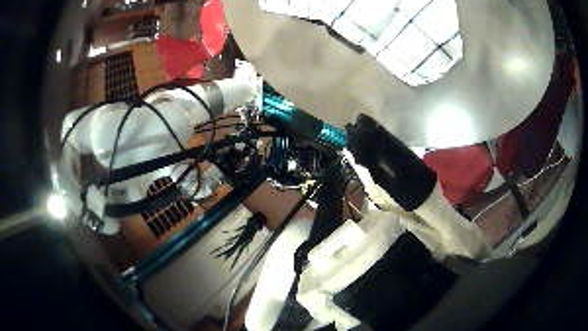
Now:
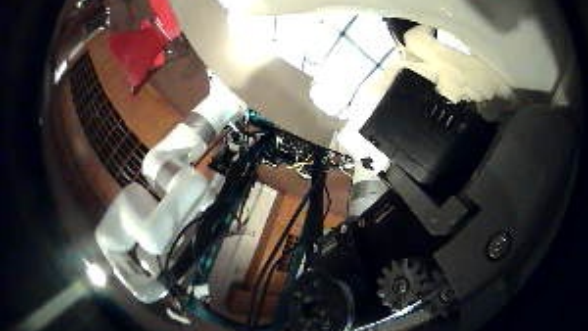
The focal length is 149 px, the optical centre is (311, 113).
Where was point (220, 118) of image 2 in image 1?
[234, 91]
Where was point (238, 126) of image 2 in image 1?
[249, 119]
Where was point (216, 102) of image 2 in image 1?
[236, 81]
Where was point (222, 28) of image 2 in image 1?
[255, 8]
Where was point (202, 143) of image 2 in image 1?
[208, 106]
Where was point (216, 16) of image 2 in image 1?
[253, 0]
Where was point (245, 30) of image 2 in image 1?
[271, 1]
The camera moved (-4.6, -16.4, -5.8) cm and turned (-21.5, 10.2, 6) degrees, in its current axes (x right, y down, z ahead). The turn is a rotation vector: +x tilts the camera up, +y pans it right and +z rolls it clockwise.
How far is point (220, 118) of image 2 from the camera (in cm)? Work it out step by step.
In image 1: (234, 91)
Lens distortion: too large to triangulate
Depth: about 34.7 cm
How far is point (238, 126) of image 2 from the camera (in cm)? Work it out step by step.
In image 1: (249, 119)
Lens distortion: small
Corrected for the turn = (249, 119) rotated by (21.5, -10.2, -6) degrees = (208, 68)
Parallax in y = 68 - 126 = -58 px
Pixels from centre = 68 - 113 = -45 px
Depth = (focal length * move down - pixels from centre * move ahead) / parallax = (149 * (-16.4) - (-45) * (-5.8)) / (-58) = (-2443.6 - 261) / (-58) = -2704.6 / (-58) = 46.6 cm
